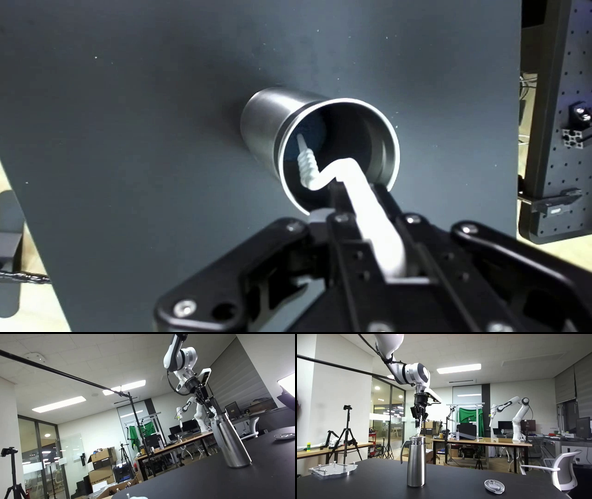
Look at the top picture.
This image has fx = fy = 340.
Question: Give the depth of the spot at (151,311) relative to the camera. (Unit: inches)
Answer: Its depth is about 18.3 inches.

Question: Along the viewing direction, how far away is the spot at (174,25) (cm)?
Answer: Roughly 38.5 centimeters from the viewpoint.

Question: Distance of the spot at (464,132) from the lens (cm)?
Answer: 51.1 centimeters or so.

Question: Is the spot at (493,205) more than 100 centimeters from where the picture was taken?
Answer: no

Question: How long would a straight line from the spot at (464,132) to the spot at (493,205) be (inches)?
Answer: Somewhere around 5.7 inches.

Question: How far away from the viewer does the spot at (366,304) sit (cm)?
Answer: It's 7.6 centimeters away.

